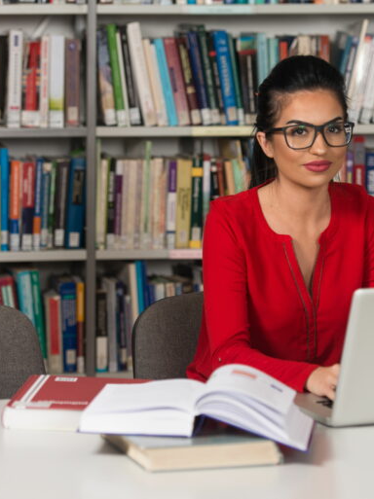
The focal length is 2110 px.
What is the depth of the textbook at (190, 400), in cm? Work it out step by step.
Edges: (88, 403), (314, 421)
True size: about 34.6 cm
Size in pixels = sqrt((314 - 88)^2 + (421 - 403)^2) = 227 px
Depth = focal length * true size / size in pixels = 2110 * 34.6 / 227 = 321.6 cm
